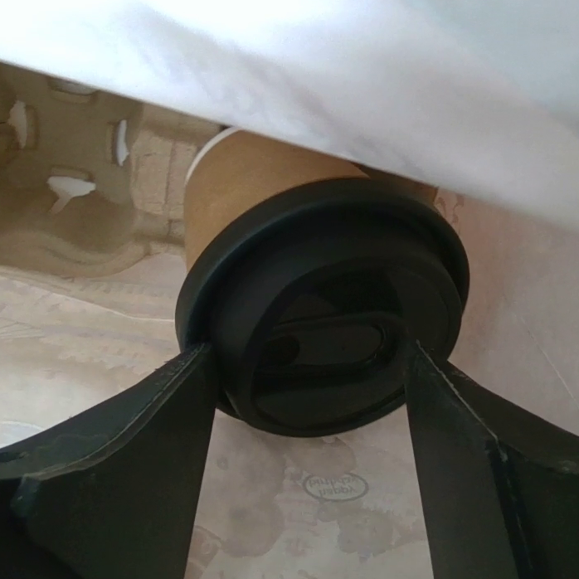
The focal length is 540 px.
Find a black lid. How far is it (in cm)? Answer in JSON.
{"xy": [330, 277], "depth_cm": 13.8}
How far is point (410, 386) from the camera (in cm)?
13.5
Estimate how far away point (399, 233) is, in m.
0.146
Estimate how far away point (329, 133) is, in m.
0.130
